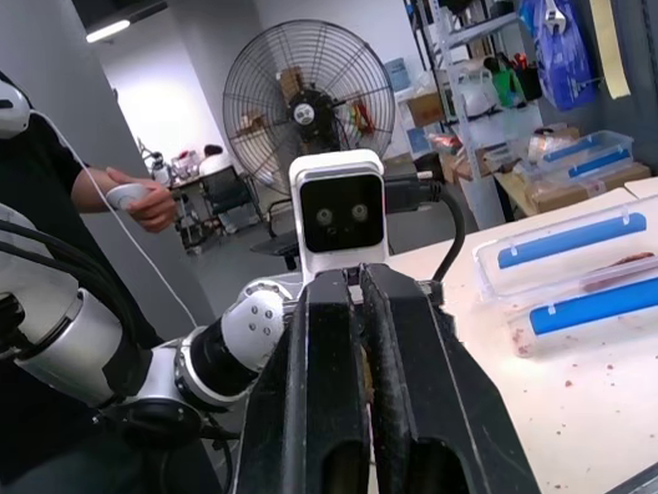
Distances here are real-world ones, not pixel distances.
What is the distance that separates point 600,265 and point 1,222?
534 mm

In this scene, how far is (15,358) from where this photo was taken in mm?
288

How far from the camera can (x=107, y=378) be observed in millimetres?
322

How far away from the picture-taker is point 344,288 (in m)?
0.078

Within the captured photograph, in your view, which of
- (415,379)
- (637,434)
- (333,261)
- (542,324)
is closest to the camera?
(415,379)

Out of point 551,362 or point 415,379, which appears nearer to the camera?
point 415,379

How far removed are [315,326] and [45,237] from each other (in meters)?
0.282

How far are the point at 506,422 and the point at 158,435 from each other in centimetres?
33.4

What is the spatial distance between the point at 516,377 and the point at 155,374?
0.288m

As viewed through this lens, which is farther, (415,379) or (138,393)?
(138,393)

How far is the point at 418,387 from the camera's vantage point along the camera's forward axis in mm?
61

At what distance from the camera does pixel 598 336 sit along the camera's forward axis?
1.375 ft

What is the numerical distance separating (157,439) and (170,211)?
1.957 feet

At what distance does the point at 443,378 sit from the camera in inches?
2.47

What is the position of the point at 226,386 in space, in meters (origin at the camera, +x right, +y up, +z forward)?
(-0.070, -0.095, 0.338)

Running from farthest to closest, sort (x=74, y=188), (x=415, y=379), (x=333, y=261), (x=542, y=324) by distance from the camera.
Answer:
(x=74, y=188) → (x=542, y=324) → (x=333, y=261) → (x=415, y=379)

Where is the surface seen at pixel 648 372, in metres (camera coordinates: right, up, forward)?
(0.237, -0.093, 0.362)

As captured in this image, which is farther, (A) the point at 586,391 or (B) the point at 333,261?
(A) the point at 586,391

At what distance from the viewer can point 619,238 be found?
51.7 centimetres

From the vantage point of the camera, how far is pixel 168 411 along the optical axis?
1.111ft

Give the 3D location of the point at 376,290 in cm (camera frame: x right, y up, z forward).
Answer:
(0.8, -0.7, 8.1)

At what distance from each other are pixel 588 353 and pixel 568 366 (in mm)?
21

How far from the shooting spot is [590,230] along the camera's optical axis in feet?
1.664
